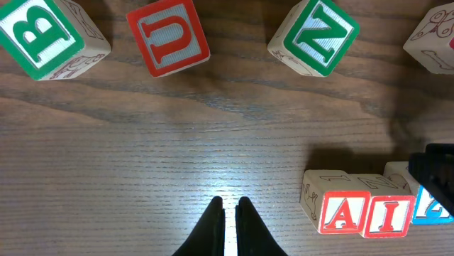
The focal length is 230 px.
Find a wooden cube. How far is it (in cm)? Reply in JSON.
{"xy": [335, 200], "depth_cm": 13.5}
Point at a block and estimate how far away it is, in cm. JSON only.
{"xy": [52, 39], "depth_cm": 10.0}
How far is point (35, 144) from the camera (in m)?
0.141
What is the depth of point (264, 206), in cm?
16.7
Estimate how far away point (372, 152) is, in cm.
16.3
